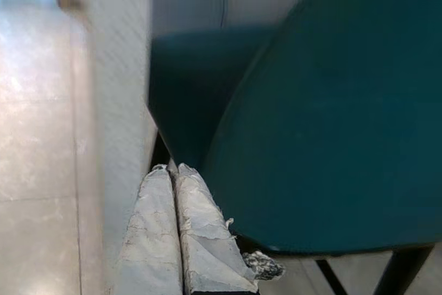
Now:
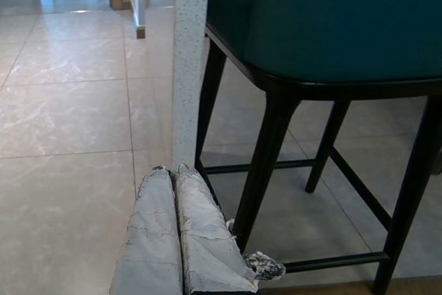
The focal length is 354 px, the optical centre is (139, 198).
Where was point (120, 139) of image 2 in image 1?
[64, 181]
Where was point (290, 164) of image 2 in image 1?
hidden
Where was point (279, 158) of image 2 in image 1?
hidden
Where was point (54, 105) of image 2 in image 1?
out of view
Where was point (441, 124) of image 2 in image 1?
[423, 247]
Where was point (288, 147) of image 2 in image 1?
hidden
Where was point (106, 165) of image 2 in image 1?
[46, 217]
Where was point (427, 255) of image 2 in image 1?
out of view
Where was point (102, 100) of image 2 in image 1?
[45, 127]
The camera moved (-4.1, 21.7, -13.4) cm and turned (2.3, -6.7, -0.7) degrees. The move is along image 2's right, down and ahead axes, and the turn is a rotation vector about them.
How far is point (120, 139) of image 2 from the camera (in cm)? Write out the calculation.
In image 1: (64, 181)
Lens distortion: small
Corrected for the turn = (64, 181) rotated by (-2.3, 6.7, 0.7) degrees = (107, 195)
Shift in y = 195 - 139 = 56 px
Pixels from centre = 195 - 198 = -3 px
Depth = (focal length · move down - pixels from centre · move ahead) / shift = (354 · 21.7 - (-3) · (-13.4)) / 56 = (7681.8 - 40.2) / 56 = 7641.6 / 56 = 136.5 cm
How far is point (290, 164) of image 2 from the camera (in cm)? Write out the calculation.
In image 1: hidden, so can't triangulate
Depth ≈ 102.0 cm
